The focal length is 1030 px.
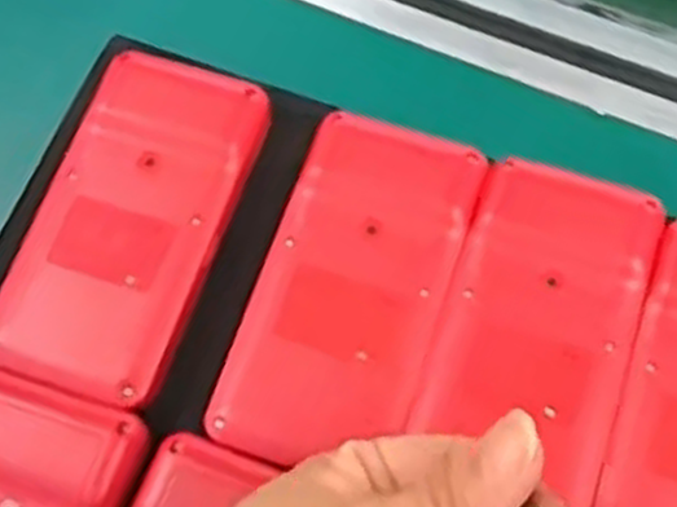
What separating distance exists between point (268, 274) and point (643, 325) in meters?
0.126

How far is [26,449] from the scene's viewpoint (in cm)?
34.9

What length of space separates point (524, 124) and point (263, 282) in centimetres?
12.0

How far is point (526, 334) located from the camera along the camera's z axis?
1.104 ft

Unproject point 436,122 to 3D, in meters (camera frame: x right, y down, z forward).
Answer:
(0.039, -0.052, 0.403)

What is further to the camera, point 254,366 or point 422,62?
point 422,62

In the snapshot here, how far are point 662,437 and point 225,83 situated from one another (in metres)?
0.193

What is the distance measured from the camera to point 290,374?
0.343m

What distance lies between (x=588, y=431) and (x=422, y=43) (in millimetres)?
160

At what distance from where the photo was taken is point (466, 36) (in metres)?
0.398

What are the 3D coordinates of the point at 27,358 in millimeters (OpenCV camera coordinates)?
(-102, 34, 359)

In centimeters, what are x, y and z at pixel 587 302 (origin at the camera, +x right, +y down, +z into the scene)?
(8.2, 1.6, 33.7)

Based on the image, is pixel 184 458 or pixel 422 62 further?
pixel 422 62

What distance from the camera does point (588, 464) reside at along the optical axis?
32.5cm

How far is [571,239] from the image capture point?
341mm

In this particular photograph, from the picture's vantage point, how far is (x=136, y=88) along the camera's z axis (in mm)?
379

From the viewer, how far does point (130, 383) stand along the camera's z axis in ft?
1.152

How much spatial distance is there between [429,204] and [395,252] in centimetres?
2.0

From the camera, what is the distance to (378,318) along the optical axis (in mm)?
346
